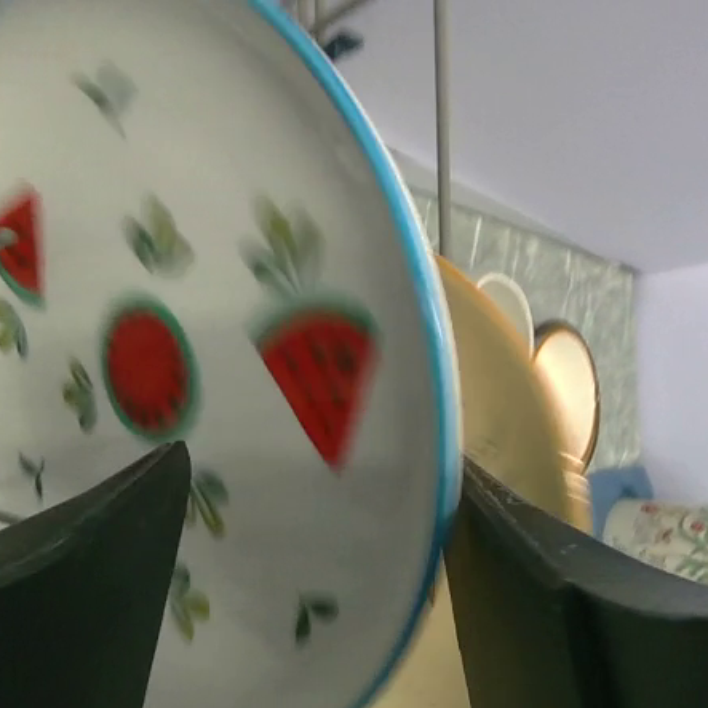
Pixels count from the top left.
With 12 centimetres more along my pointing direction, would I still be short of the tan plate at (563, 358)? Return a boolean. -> True
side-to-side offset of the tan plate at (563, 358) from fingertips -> Should be 18.6 centimetres right.
